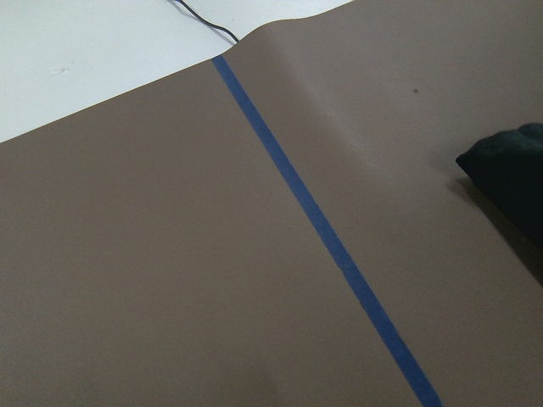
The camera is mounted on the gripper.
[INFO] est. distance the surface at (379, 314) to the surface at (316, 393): 57 millimeters
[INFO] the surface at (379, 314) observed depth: 231 millimeters
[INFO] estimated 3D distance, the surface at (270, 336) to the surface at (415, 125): 183 millimeters
